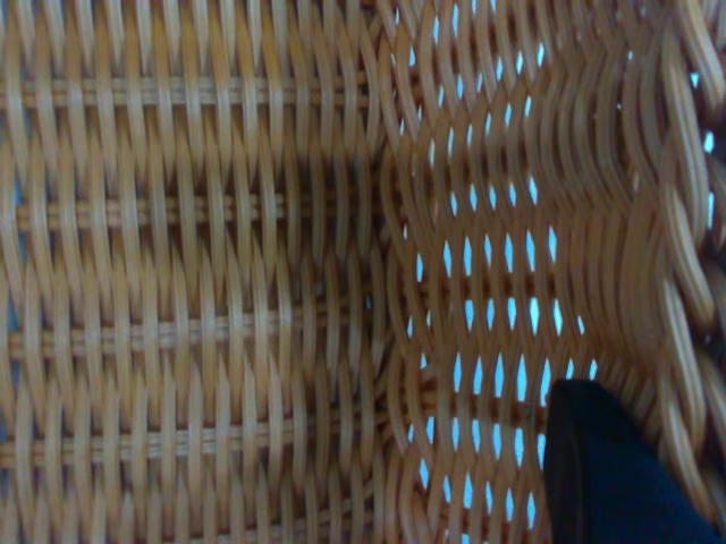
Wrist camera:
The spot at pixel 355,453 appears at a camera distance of 17.2 centimetres.
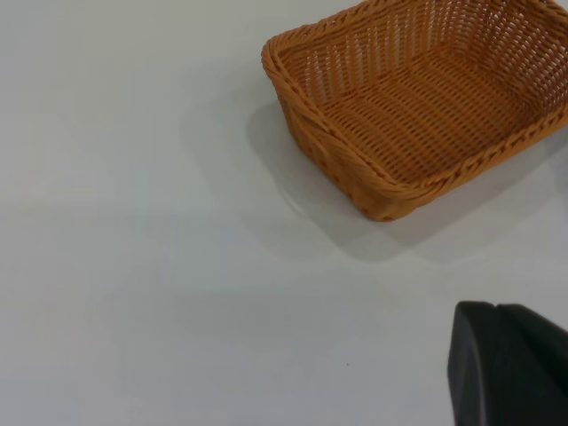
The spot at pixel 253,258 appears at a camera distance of 44.2 centimetres.
